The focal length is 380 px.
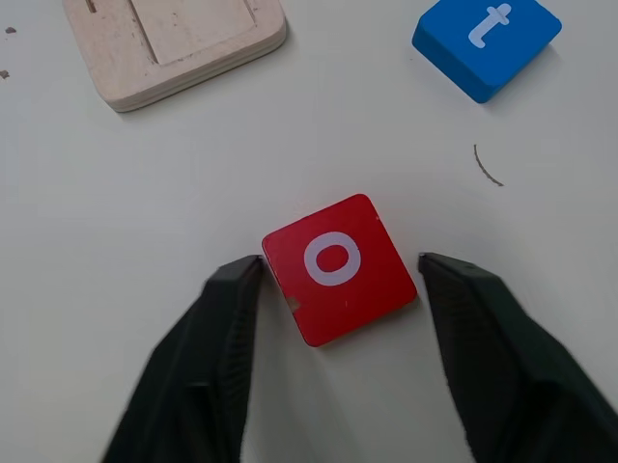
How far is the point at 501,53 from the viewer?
0.113m

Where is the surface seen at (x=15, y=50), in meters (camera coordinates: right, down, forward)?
(-0.094, -0.059, 0.123)

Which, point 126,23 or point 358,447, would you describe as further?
point 126,23

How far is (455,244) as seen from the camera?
112 mm

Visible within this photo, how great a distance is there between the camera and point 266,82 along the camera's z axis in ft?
0.400

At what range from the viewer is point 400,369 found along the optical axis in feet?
0.334

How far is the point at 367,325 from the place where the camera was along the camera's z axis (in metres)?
0.105

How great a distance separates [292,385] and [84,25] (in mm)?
128

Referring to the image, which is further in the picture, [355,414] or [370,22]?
[370,22]

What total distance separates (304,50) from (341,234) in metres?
0.065

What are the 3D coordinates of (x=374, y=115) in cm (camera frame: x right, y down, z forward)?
(2.2, -3.7, 12.1)

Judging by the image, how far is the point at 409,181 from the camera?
11.6cm

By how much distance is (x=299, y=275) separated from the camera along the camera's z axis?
9.8cm

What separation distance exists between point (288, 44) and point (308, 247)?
70 millimetres

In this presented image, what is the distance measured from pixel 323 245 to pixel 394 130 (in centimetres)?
4.7

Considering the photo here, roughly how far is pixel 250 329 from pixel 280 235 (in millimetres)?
25

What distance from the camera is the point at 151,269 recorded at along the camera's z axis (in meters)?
0.111

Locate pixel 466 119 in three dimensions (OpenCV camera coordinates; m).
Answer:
(0.052, -0.036, 0.122)

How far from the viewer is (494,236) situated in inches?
4.47

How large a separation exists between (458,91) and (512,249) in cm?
5.4
